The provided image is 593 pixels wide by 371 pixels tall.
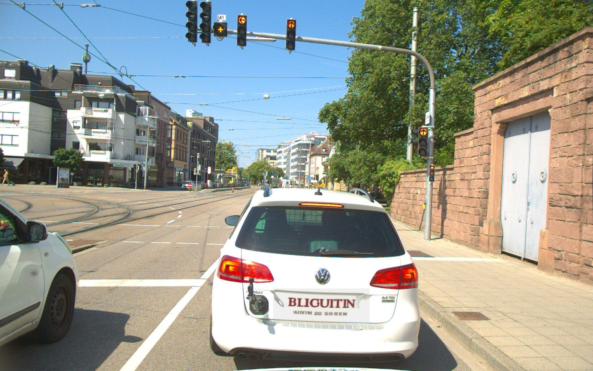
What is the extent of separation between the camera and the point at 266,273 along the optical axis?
3.60m

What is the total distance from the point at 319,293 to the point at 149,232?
11.8m

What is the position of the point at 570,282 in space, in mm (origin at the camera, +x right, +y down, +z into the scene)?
(4194, 1478, 7781)

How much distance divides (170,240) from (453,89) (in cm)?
1326

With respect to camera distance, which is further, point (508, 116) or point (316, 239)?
point (508, 116)

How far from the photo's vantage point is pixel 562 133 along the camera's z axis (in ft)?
28.6

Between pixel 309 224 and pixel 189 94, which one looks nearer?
pixel 309 224

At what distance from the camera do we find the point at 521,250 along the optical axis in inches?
417

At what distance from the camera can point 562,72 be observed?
8751 mm

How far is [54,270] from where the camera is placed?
14.6 ft

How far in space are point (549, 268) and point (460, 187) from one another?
509 centimetres

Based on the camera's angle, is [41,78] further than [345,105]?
Yes

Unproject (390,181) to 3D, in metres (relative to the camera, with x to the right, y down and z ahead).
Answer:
(3.98, -0.04, 22.20)

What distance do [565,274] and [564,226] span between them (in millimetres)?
775

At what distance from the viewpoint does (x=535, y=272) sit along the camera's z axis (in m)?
8.70

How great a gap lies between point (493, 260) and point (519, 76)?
3692 mm

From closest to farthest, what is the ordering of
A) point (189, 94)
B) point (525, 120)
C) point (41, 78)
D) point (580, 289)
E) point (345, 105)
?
point (580, 289)
point (525, 120)
point (345, 105)
point (189, 94)
point (41, 78)

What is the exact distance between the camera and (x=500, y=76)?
11270 millimetres

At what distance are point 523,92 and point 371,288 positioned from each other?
26.8 feet

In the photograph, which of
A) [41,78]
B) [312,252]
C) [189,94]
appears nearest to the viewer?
[312,252]

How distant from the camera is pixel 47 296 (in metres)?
4.31

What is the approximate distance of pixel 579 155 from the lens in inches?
320

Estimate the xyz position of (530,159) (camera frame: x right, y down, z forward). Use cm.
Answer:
(477, -46, 1040)
